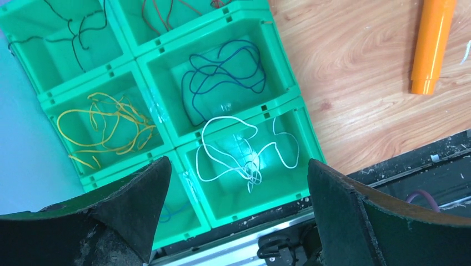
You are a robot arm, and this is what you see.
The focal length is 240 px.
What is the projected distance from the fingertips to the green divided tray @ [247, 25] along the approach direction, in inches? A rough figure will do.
9

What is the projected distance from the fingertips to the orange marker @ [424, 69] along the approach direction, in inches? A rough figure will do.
8

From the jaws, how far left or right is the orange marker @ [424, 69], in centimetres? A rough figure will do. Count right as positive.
25

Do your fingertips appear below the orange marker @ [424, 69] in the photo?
yes

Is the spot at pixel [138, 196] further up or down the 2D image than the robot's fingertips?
down

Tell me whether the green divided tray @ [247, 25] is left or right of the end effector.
right

